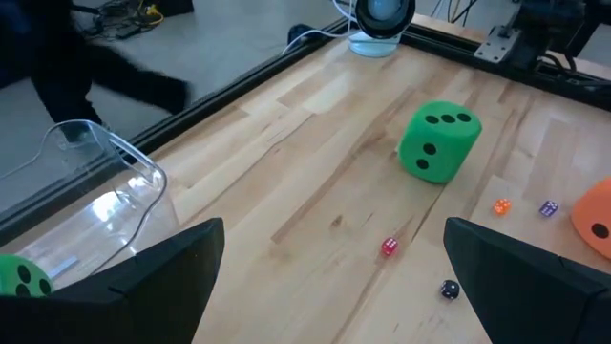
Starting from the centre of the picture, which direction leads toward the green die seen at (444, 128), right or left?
Right
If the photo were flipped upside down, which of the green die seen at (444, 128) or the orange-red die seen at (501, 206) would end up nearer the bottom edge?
The green die
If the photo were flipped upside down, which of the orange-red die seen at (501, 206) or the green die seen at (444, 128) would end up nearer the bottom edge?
The green die
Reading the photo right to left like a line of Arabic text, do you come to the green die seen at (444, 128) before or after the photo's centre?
Before
